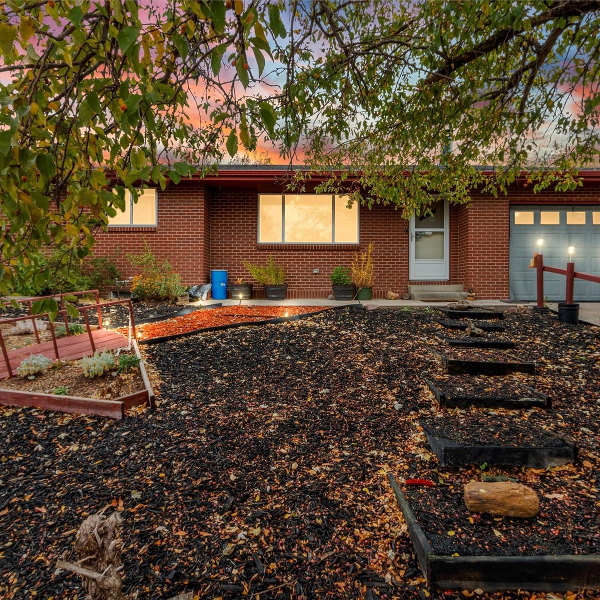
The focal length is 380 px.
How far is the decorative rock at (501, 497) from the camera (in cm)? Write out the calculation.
Endpoints: (463, 495), (539, 501)
Real size ~ 39.4 cm
Apparent size = sqrt((539 - 463)**2 + (501 - 495)**2) = 76 px
Distance = focal length * real size / apparent size = 380 * 39.4 / 76 = 197.0 cm
